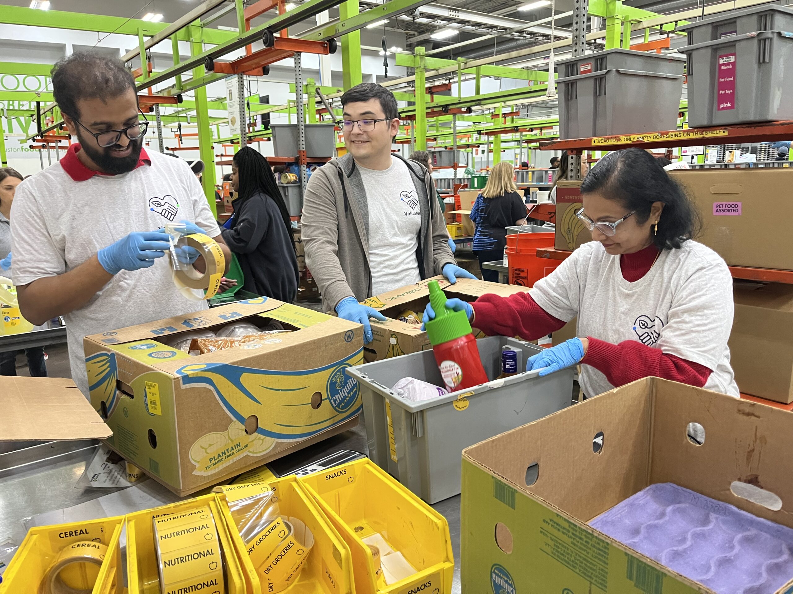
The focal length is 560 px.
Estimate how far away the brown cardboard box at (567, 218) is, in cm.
272.9
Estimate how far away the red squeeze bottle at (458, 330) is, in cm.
139.3
